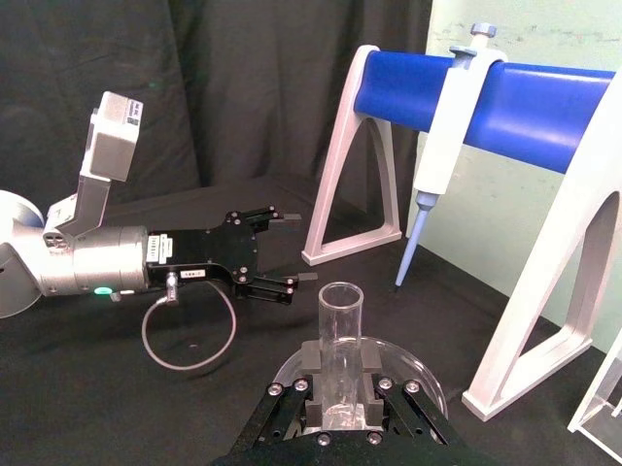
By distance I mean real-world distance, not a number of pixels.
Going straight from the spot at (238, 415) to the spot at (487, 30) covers 37.4 cm.
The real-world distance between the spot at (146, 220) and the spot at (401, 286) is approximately 43.4 cm.
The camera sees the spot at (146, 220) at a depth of 64.7 cm.
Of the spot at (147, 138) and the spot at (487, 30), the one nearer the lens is the spot at (487, 30).
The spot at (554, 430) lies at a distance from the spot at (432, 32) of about 75.8 cm.
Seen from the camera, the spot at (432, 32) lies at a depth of 79.5 cm.
